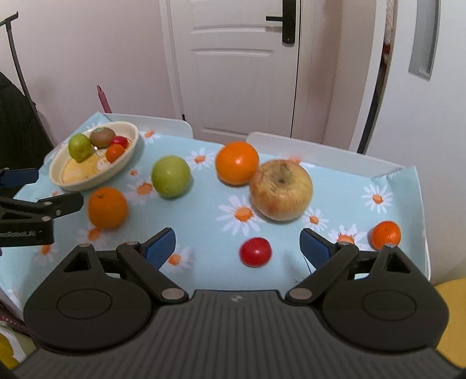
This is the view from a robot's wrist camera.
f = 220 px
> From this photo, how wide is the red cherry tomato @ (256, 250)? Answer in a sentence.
The estimated width of the red cherry tomato @ (256, 250) is 0.033 m.
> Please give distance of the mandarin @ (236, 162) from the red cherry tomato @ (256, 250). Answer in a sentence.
From the mandarin @ (236, 162) to the red cherry tomato @ (256, 250) it is 0.122 m.
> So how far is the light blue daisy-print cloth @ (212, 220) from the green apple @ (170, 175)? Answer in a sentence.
Taking depth into account, the light blue daisy-print cloth @ (212, 220) and the green apple @ (170, 175) are 0.077 m apart.
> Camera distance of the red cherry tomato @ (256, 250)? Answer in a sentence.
The estimated depth of the red cherry tomato @ (256, 250) from the camera is 0.206 m.
